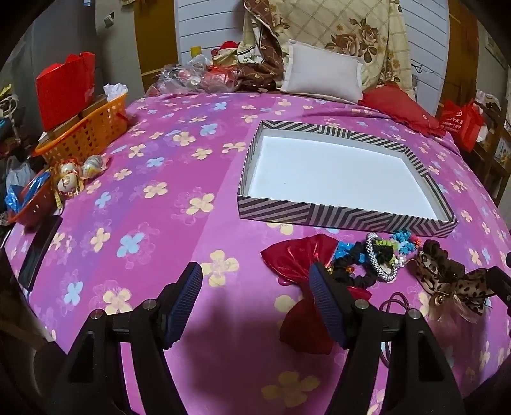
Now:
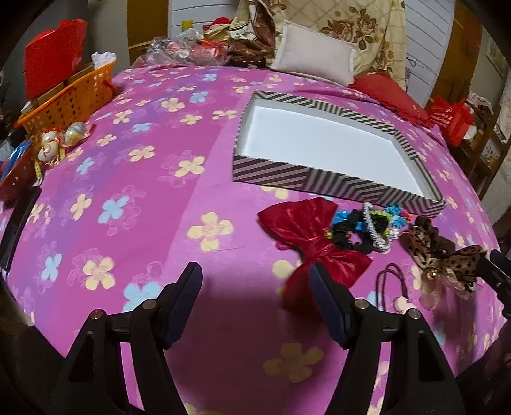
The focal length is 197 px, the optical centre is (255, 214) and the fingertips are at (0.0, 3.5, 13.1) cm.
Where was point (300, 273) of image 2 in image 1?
[301, 306]
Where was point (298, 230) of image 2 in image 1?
[298, 268]
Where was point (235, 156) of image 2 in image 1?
[239, 196]
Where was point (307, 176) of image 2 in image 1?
[310, 211]
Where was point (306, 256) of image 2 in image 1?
[307, 291]
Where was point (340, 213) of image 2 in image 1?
[345, 245]
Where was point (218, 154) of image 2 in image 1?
[227, 191]
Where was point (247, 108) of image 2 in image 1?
[255, 141]
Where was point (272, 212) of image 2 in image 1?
[274, 252]
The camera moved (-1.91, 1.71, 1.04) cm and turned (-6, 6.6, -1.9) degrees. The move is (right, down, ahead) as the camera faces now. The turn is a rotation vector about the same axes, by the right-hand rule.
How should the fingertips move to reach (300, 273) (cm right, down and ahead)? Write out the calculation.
Same point in image 1: (301, 306)
Lens distortion: significant, but it mostly cancels in the depth
Corrected for the turn = (301, 306) rotated by (6, -6.6, 1.9) degrees = (274, 282)
Disparity in x = 274 − 300 = -26 px
Pixels from centre = 274 − 255 = 19 px
Depth = (focal length × move right − pixels from centre × move ahead) / disparity = (197 × (-1.91) − 19 × 1.04) / (-26) = (-376.27 − 19.76) / (-26) = -396.03 / (-26) = 15.2 cm
Right of the camera ≈ 3.6 cm
Down from the camera ≈ 4.8 cm
From the fingertips = (right, down, depth) − fingertips = (3.6, 4.8, 15.2) − (0.0, 3.5, 13.1) = (3.6, 1.3, 2.1) cm
If I closed now, would that point be between the fingertips? no
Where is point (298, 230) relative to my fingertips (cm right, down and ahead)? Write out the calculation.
Same point in image 1: (298, 268)
Lens distortion: small
Corrected for the turn = (298, 268) rotated by (6, -6.6, 1.9) degrees = (273, 247)
Disparity in x = 273 − 298 = -25 px
Pixels from centre = 273 − 255 = 18 px
Depth = (focal length × move right − pixels from centre × move ahead) / disparity = (197 × (-1.91) − 18 × 1.04) / (-25) = (-376.27 − 18.72) / (-25) = -394.99 / (-25) = 15.8 cm
Right of the camera = (x − centre x) × depth / focal length = (298 − 255) × 15.8 / 197 = 3.4 cm
Down from the camera = (y − centre y) × depth / focal length = (230 − 214) × 15.8 / 197 = 1.3 cm
From the fingertips = (right, down, depth) − fingertips = (3.4, 1.3, 15.8) − (0.0, 3.5, 13.1) = (3.4, -2.2, 2.7) cm
If I closed now, would that point be between the fingertips? no
